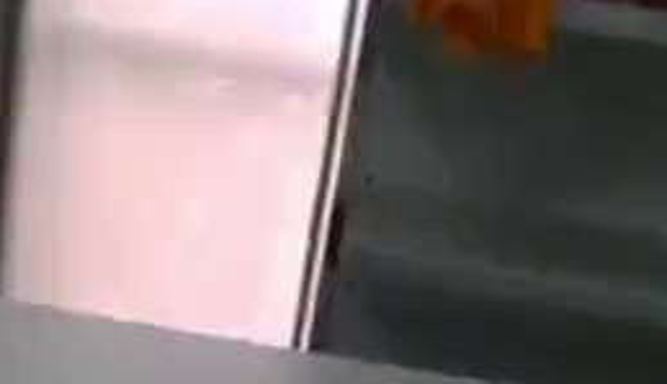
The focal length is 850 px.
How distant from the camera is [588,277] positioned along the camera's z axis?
119.9cm

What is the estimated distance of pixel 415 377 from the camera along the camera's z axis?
60.1cm

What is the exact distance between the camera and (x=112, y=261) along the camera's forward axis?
1.75 metres

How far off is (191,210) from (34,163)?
338 mm

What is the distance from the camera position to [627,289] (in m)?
1.17

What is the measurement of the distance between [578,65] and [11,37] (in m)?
1.07

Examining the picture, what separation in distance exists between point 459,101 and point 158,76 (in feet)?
1.99

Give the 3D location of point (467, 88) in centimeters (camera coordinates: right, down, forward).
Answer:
(22.3, -17.2, 145.9)

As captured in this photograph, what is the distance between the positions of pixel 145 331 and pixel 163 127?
3.769 feet

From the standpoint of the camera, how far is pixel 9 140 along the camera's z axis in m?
1.71

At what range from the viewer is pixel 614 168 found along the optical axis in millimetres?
1493

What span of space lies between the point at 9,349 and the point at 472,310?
1.08 meters

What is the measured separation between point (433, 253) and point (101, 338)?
66.4 centimetres

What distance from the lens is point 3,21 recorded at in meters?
1.65

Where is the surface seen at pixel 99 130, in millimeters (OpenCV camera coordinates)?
(-477, -124, 1703)

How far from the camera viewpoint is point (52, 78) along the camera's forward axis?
1685mm

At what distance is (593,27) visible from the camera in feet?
3.64

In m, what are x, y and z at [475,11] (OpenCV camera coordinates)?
(0.171, -0.219, 1.061)
